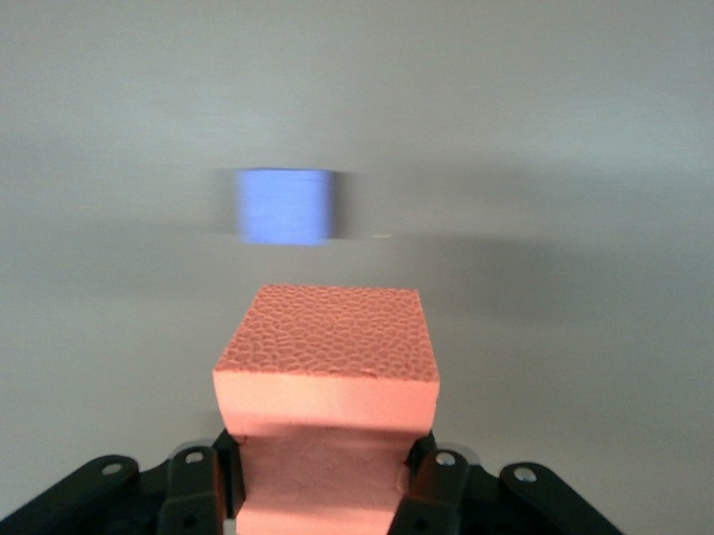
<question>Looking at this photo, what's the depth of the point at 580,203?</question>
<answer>In camera coordinates, the point at 580,203 has a depth of 38.5 cm.</answer>
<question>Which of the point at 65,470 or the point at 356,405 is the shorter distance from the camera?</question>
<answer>Out of the point at 65,470 and the point at 356,405, closest to the camera is the point at 356,405.</answer>
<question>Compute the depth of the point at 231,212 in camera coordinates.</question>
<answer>From the lens, the point at 231,212 is about 39.6 cm away.</answer>
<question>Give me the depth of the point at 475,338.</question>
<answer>The point at 475,338 has a depth from the camera of 42.3 cm.</answer>
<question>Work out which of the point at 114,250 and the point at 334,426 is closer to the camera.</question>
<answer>Of the point at 114,250 and the point at 334,426, nearest the camera position is the point at 334,426.</answer>
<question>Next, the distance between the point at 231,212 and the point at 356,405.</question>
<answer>Between the point at 231,212 and the point at 356,405, the distance is 31.7 cm.</answer>
